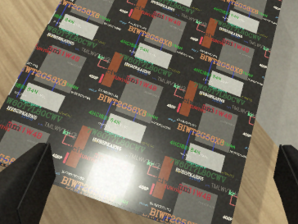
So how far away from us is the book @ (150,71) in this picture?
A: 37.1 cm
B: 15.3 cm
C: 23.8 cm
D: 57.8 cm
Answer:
C
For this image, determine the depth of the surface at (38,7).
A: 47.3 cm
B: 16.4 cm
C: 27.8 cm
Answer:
C
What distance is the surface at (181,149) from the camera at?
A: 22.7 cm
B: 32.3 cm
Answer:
A
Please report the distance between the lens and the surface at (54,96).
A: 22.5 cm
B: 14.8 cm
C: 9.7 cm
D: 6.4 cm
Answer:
A
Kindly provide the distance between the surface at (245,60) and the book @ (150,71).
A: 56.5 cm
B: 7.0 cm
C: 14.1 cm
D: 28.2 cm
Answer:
B
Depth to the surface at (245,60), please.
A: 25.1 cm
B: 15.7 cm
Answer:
A
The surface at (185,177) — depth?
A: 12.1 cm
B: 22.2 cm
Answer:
B
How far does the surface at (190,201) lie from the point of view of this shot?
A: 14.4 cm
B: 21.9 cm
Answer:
B
